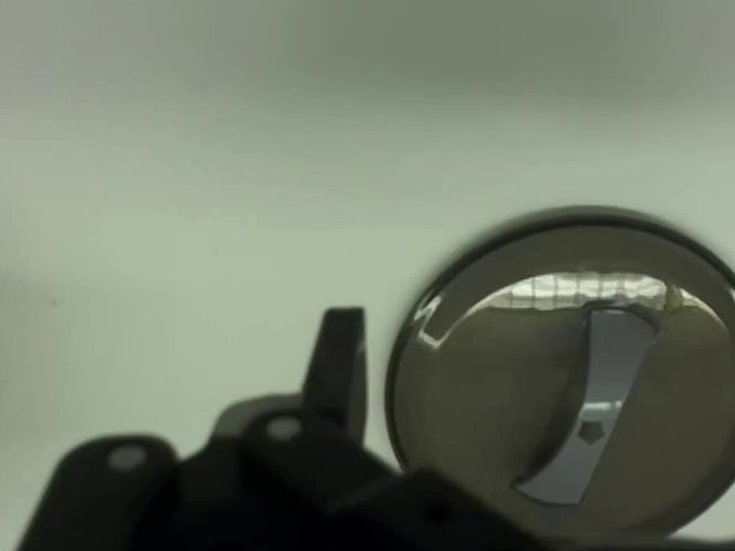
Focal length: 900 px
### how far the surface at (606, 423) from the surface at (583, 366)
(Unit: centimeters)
Roughly 1.8 centimetres in a straight line.

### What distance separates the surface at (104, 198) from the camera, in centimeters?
Its depth is about 24.8 centimetres.

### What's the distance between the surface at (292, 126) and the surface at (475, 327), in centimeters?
I get 7.7 centimetres.

